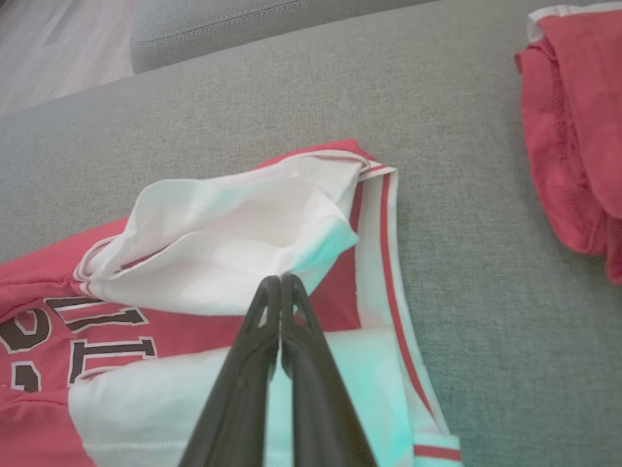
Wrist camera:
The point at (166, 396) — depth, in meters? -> 0.119
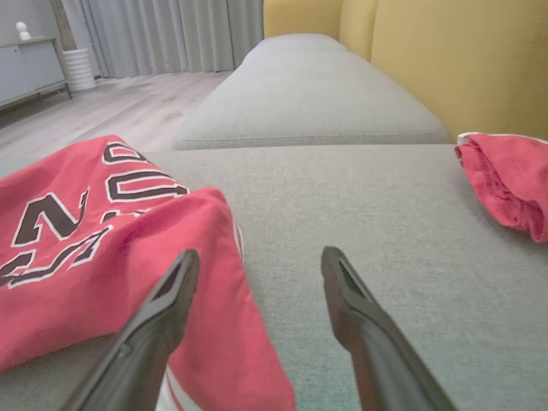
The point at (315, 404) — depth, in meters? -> 0.142
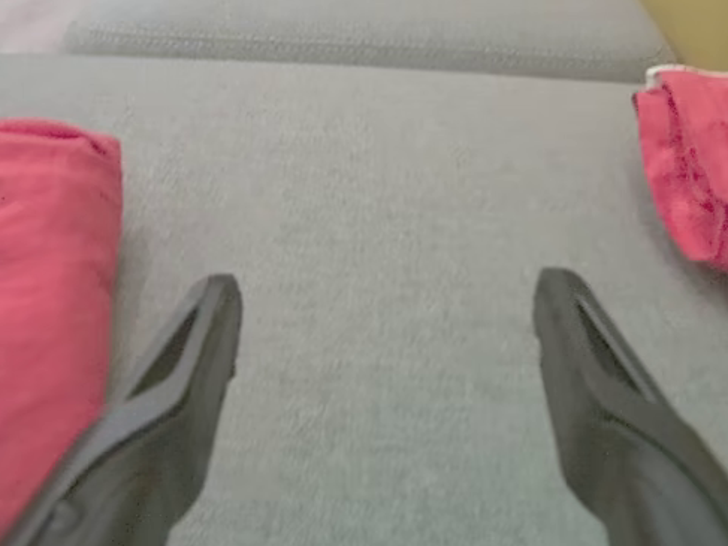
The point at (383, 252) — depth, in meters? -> 0.273
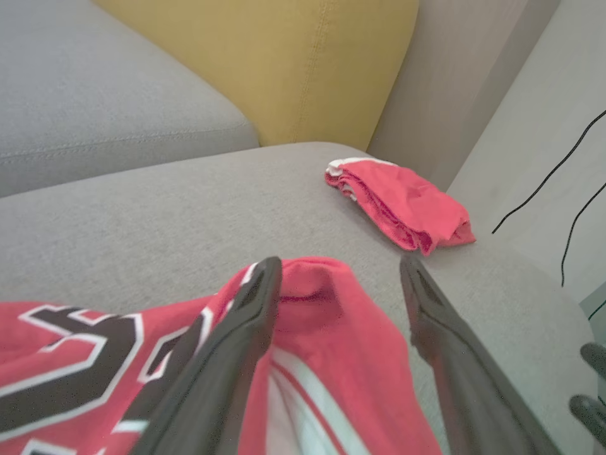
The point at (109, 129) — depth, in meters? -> 0.444
